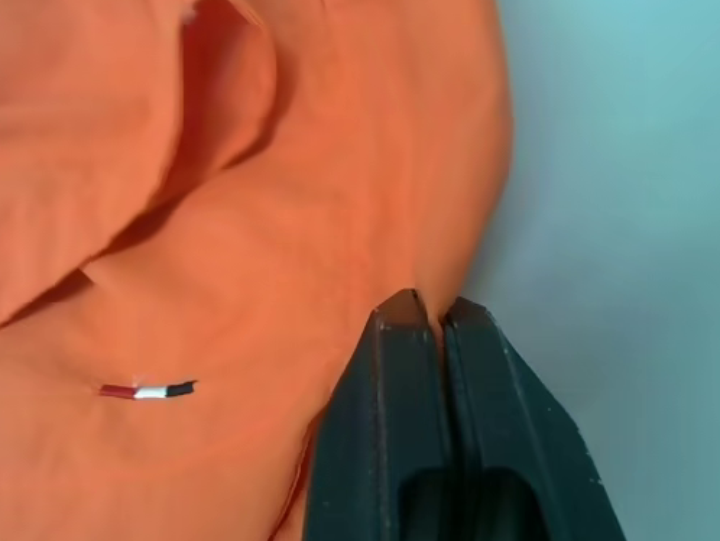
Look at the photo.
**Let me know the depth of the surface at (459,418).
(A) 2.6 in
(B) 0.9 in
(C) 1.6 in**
A

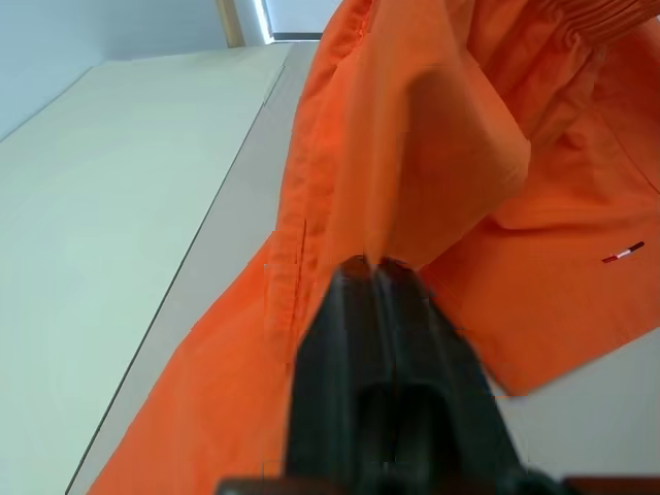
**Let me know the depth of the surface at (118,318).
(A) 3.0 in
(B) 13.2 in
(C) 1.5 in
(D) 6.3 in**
B

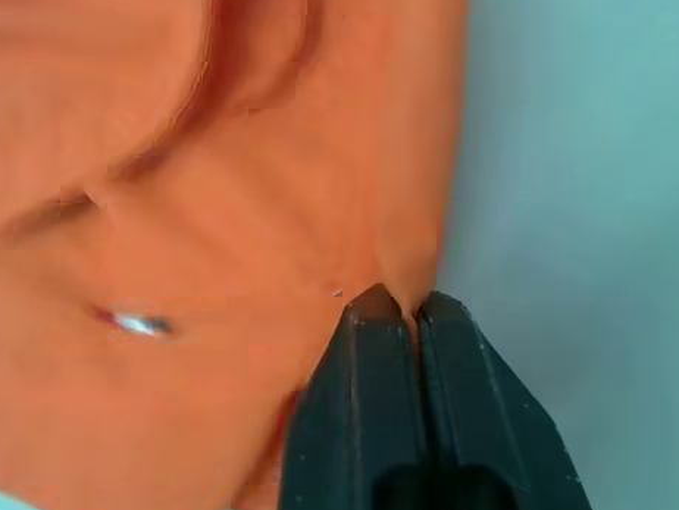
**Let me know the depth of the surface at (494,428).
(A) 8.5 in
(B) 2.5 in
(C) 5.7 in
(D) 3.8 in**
B

